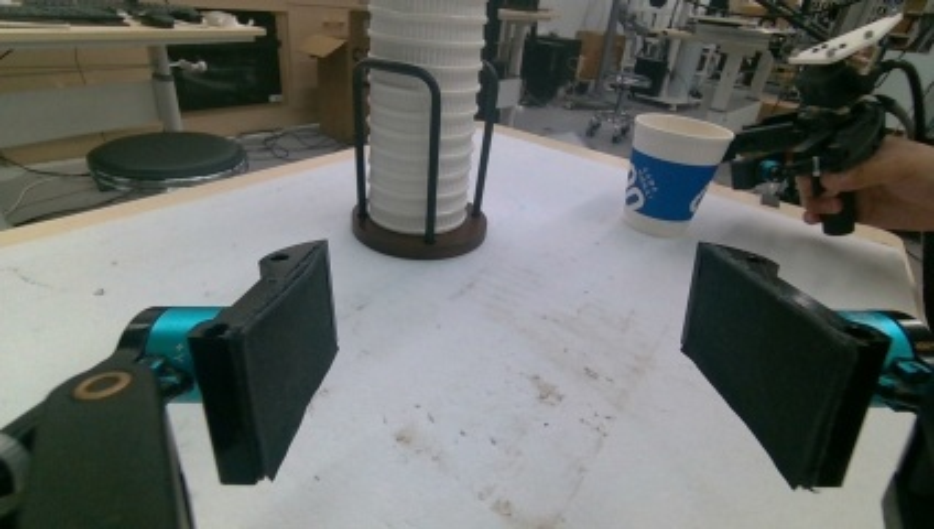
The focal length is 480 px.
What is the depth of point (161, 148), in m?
1.094
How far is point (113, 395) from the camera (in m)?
0.060
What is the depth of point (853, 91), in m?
0.367
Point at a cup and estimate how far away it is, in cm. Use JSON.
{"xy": [679, 144], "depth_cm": 37.3}
